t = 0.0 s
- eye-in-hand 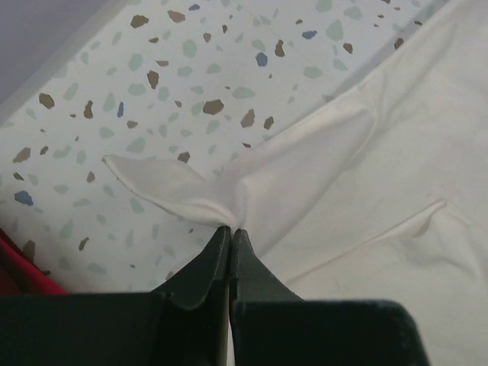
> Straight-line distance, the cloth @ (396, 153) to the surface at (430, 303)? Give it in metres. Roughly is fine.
My estimate is 0.14 m.
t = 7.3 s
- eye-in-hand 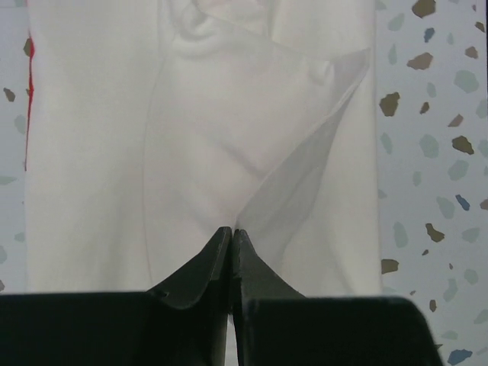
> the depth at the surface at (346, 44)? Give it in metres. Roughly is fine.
The camera is 0.22 m from the surface at (346, 44).
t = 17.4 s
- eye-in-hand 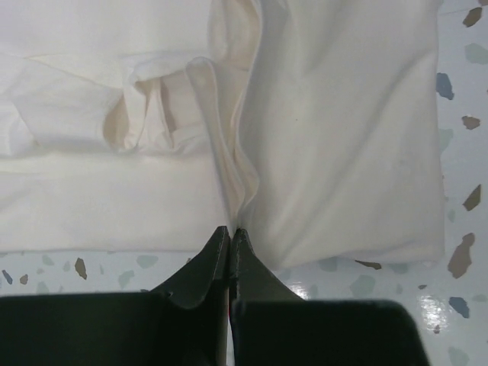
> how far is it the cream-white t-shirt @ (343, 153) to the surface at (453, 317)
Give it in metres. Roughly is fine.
They're about 0.13 m apart.
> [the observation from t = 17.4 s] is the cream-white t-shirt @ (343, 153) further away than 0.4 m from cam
No.
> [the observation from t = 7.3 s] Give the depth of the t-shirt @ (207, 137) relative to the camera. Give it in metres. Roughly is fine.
The t-shirt @ (207, 137) sits about 0.22 m away.
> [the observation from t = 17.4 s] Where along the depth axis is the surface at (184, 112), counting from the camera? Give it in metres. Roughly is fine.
0.23 m, roughly.
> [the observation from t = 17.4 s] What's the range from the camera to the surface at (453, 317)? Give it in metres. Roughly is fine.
Roughly 0.20 m from the viewpoint.
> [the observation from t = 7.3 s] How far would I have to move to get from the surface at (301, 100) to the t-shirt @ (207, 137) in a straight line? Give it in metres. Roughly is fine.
Around 0.08 m, point to point.
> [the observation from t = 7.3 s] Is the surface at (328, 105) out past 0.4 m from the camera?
No.
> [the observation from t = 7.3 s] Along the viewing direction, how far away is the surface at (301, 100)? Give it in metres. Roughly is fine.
Around 0.22 m.
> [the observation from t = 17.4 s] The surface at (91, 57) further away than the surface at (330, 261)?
Yes.
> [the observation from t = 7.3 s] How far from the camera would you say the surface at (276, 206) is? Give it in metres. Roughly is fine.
0.22 m.
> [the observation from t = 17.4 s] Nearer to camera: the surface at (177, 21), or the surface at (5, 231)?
The closer one is the surface at (177, 21).
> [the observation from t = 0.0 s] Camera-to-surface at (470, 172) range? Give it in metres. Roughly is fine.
Close to 0.28 m.
